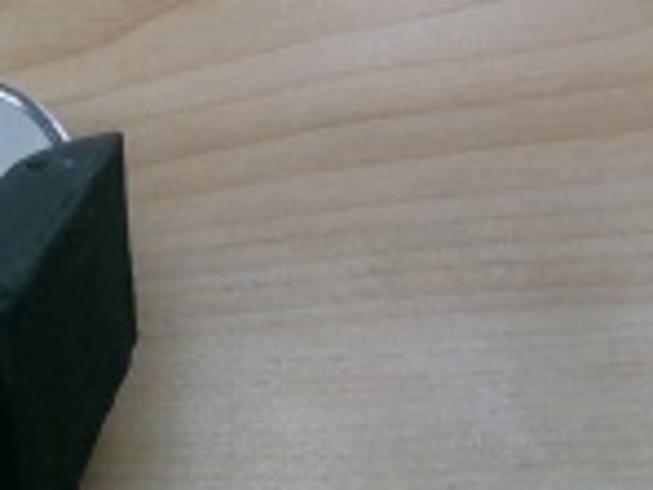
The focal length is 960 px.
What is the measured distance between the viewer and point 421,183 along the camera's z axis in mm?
169

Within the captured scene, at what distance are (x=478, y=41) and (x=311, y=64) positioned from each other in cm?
3.3

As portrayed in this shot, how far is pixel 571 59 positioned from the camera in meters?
0.180

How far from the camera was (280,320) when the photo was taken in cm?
15.8

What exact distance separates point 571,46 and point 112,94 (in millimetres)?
89

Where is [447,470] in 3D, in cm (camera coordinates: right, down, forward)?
(1.8, 3.3, 14.5)

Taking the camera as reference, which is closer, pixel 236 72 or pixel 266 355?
pixel 266 355

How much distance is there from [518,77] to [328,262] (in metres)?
0.052

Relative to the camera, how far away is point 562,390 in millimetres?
149

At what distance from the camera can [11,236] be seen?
7.8 centimetres

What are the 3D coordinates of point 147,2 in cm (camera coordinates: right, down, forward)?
(-3.7, -5.1, 19.6)

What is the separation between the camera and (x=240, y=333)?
0.158 metres

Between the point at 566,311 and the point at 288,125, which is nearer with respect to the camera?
the point at 566,311

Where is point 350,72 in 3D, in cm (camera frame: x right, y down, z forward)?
(0.5, -3.3, 18.3)

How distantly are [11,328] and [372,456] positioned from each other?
8.6cm

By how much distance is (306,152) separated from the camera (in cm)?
17.4

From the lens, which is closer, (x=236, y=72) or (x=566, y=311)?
(x=566, y=311)

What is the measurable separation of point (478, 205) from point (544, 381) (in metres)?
0.033

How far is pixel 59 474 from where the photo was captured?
0.262ft

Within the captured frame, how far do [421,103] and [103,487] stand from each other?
0.086 metres

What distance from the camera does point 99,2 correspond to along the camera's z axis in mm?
197
